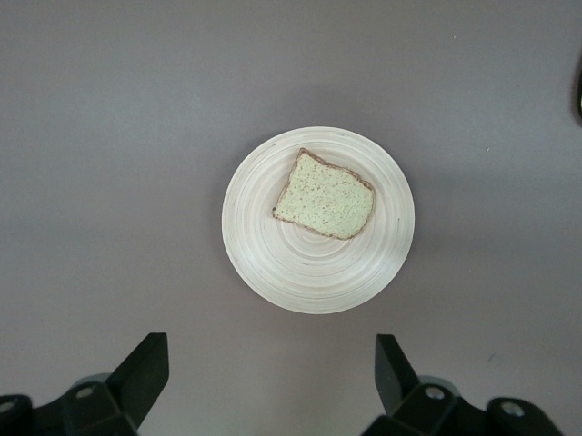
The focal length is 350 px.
**Does the extended centerline of the gripper come within 1 inch of the bread at (325, 196)? Answer yes or no.**
No.

**Fingertips: closer than 10 inches to the plate at (300, 273)? Answer yes or no.**
No.

**What's the remaining forward stroke to the bread at (325, 196)? Round it.**
16 inches.

